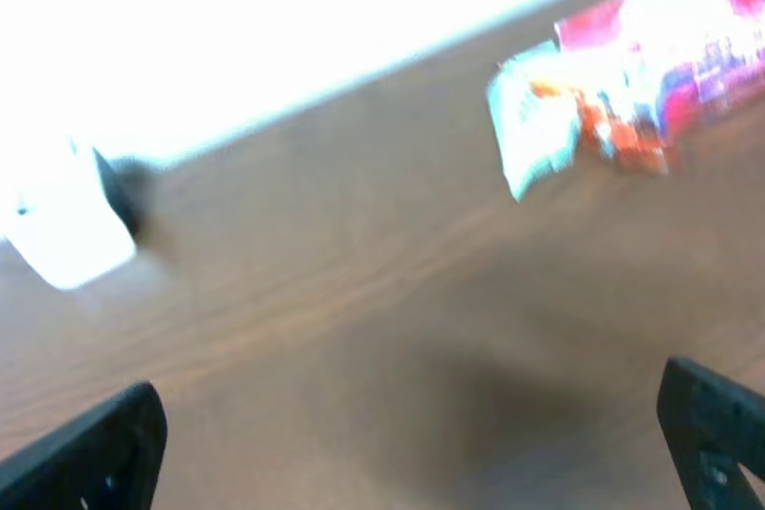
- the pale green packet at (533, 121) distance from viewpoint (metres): 0.376
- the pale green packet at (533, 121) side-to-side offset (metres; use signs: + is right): +0.103
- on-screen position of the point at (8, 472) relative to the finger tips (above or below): below
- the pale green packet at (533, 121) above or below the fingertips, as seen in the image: above
